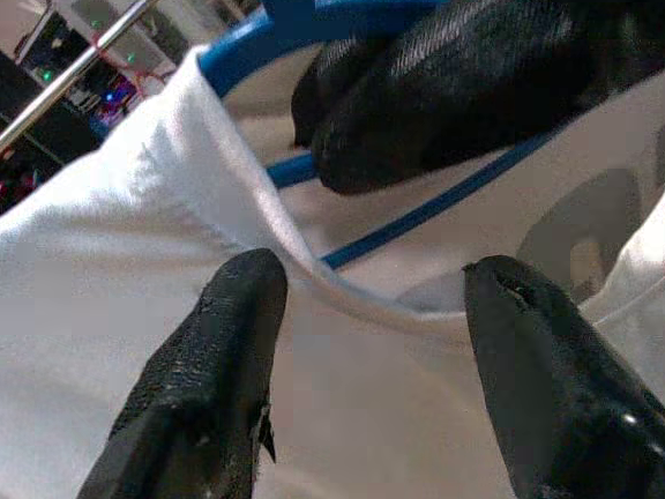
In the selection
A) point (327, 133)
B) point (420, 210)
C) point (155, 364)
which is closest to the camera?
point (155, 364)

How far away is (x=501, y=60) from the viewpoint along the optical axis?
2.80 inches

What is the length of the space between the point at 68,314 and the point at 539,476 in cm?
10.4

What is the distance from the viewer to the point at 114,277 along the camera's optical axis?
10.7 cm

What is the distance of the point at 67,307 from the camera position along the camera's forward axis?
4.28 inches

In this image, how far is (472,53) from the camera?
0.07 meters

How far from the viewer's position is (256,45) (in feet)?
0.29

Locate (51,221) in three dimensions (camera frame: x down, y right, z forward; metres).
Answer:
(-0.006, -0.059, 0.097)

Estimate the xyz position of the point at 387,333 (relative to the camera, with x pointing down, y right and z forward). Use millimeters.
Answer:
(22, 14, 124)

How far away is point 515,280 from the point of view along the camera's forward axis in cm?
8.2

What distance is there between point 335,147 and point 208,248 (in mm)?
39

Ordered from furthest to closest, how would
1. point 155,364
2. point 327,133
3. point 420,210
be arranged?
point 420,210, point 327,133, point 155,364

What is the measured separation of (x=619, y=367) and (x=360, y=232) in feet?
0.25

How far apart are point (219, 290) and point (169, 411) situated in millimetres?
25

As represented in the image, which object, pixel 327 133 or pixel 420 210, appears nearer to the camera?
pixel 327 133

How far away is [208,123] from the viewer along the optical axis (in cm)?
8.9

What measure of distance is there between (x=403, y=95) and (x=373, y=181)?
0.02 m

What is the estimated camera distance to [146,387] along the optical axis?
61 millimetres

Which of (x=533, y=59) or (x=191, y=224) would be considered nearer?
(x=533, y=59)

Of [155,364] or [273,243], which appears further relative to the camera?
[273,243]

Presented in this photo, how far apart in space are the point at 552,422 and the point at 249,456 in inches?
1.67

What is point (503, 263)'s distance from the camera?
8.9cm

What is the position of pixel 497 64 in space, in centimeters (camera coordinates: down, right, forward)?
(-2.9, 2.6, 7.2)
